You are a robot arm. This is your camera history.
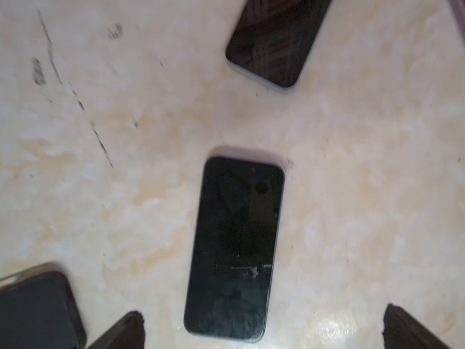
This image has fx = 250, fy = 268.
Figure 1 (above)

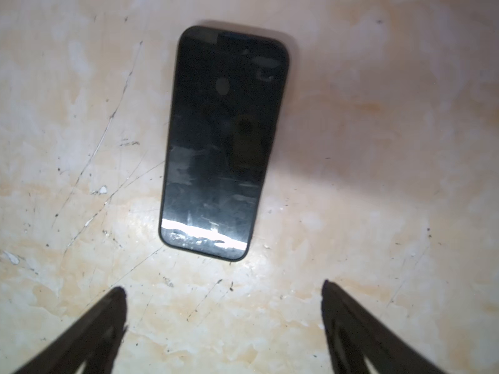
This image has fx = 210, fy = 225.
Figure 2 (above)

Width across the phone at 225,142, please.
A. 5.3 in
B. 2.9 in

B

